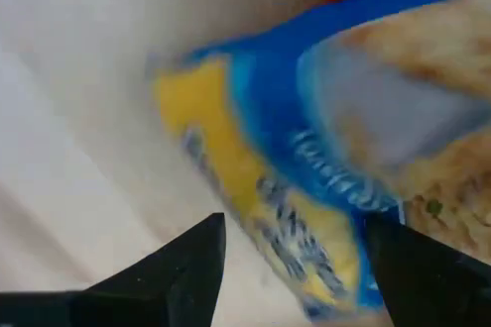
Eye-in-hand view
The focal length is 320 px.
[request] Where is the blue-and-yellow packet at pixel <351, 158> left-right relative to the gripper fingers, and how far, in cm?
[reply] For the blue-and-yellow packet at pixel <351, 158>: 1.5 cm right.
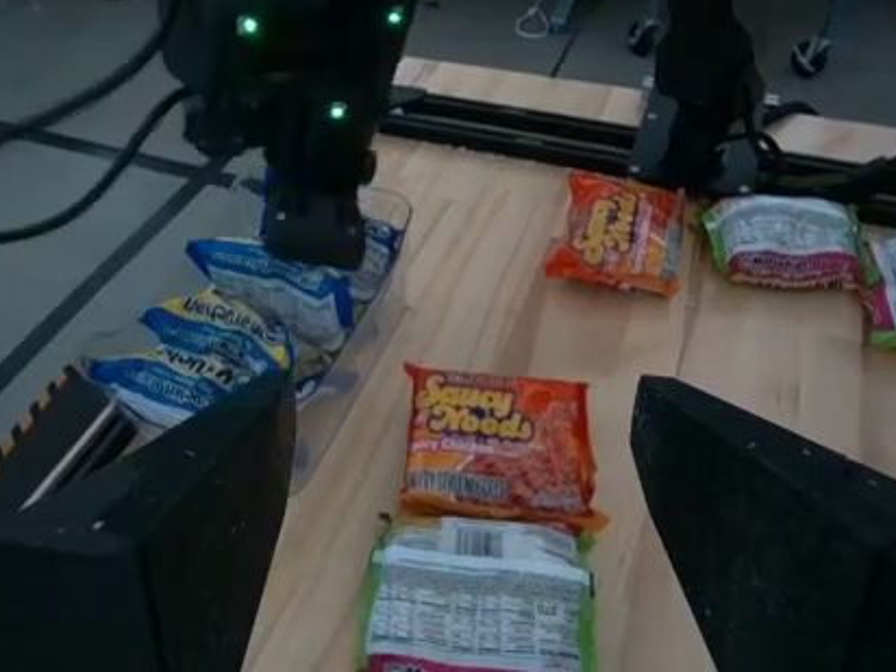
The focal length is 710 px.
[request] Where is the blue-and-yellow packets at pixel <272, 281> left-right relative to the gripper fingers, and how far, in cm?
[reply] For the blue-and-yellow packets at pixel <272, 281>: 11.3 cm left.
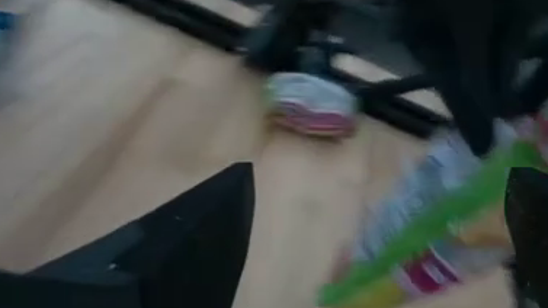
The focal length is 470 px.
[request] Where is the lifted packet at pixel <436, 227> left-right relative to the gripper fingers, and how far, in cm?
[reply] For the lifted packet at pixel <436, 227>: 3.0 cm right.
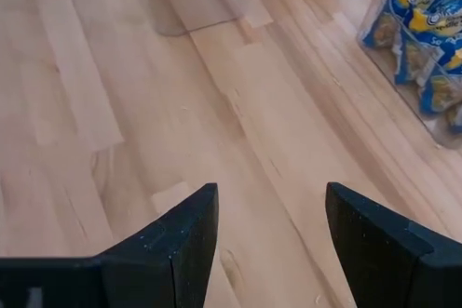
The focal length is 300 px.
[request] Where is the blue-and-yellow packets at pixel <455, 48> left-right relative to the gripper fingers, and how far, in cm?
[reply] For the blue-and-yellow packets at pixel <455, 48>: 24.2 cm right.
